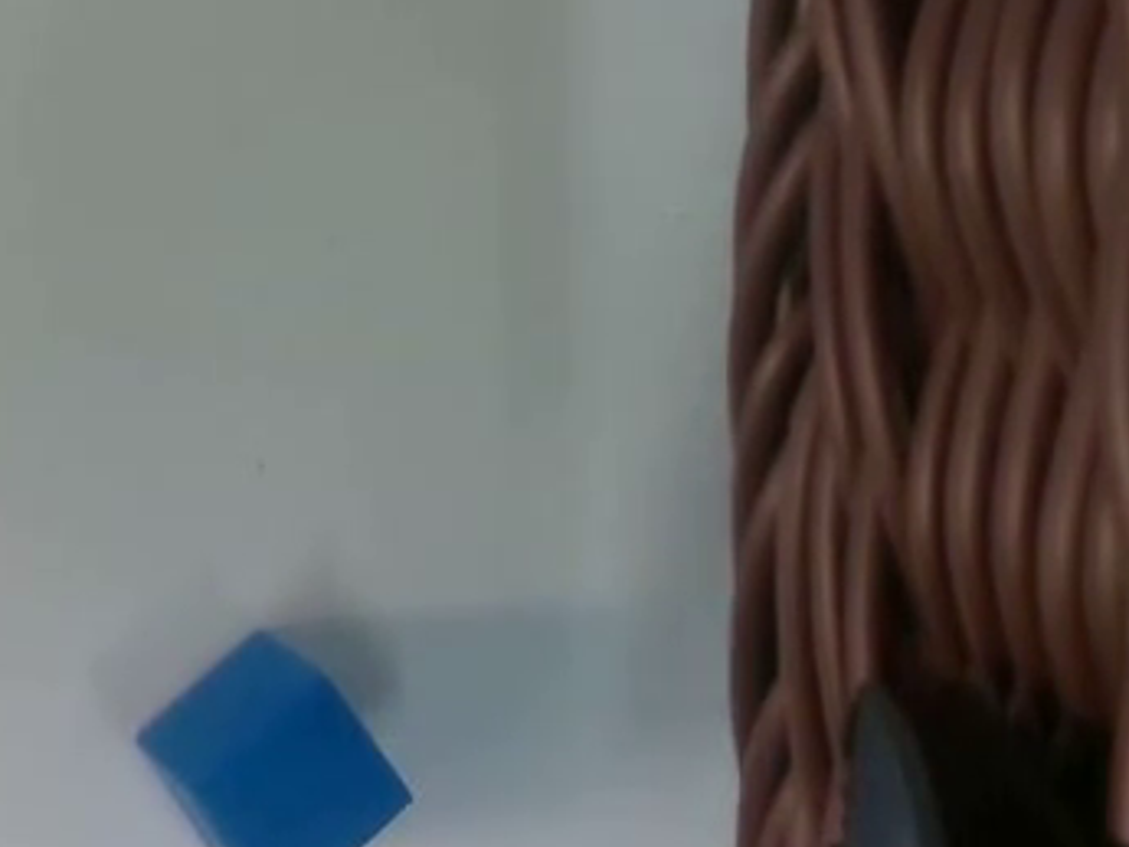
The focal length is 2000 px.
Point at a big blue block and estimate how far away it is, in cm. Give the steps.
Pixel: (273, 766)
Edge pixels: (204, 832), (349, 705)
Apparent size = √((349 − 204)² + (832 − 705)²) = 193 px
Physical size ≈ 3.1 cm
Depth = focal length × physical size ÷ apparent size = 2000 × 3.1 ÷ 193 = 32.1 cm
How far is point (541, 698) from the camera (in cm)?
37.4
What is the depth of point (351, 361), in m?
0.355
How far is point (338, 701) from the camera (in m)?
0.334
